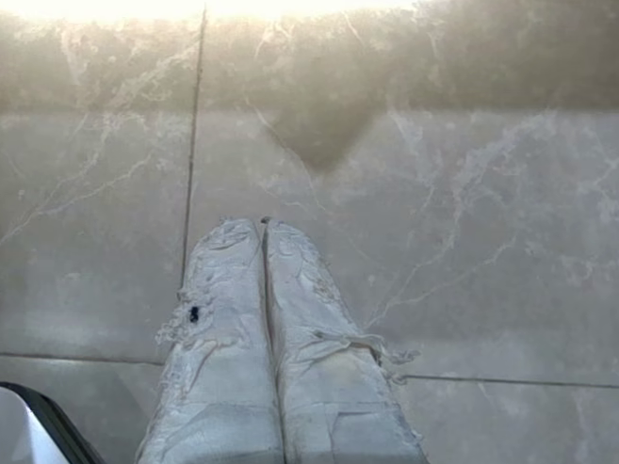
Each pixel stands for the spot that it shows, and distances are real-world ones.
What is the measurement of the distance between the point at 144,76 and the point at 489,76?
1.475 feet

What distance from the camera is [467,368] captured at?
0.707 m

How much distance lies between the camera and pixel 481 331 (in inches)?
28.43

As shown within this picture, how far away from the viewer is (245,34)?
0.850 metres

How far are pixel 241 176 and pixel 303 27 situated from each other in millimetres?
235

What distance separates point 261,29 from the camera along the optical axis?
0.853 metres

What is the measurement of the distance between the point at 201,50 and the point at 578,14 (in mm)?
497

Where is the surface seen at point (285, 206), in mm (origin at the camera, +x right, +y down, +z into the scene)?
(-33, -31, 765)

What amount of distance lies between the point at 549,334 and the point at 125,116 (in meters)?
0.581

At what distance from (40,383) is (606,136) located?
29.43 inches

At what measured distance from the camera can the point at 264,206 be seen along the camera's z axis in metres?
0.766

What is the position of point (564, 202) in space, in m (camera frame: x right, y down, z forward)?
(0.297, -0.032, 0.784)

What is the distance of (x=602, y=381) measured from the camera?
2.336ft

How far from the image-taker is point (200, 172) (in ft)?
2.537

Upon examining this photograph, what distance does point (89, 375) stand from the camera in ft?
2.219

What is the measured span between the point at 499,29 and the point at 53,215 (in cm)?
63.1

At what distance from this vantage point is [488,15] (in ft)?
2.879

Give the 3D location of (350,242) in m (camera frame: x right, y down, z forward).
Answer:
(0.046, 0.013, 0.752)
